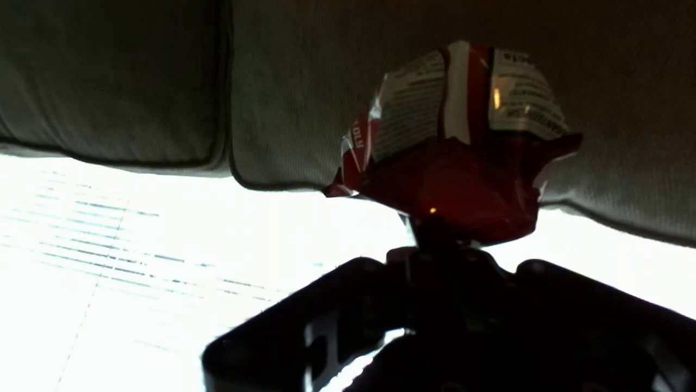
Which is the closer of the two, the spot at pixel [128, 29] or the spot at pixel [472, 135]?
Answer:
the spot at pixel [472, 135]
Quick one: depth of the spot at pixel [31, 337]?
Answer:
71.9 cm
What's the camera's distance to the spot at pixel [217, 202]?
Answer:
72.9 cm
Give the depth of the spot at pixel [22, 208] relative to the camera.
Answer:
80.7 cm
Tell me how far it is between the spot at pixel [109, 37] and the spot at pixel [31, 337].
Answer:
62.6 cm
Estimate the distance that separates the spot at pixel [22, 208] and the spot at pixel [472, 135].
Answer:
98.0 cm
How far does the spot at pixel [109, 37] lie from the point of view of this shot?
Answer:
38.5 cm
Could you work out the distance between the spot at pixel [128, 29] and the spot at pixel [217, 202]?
Answer:
38.8 cm
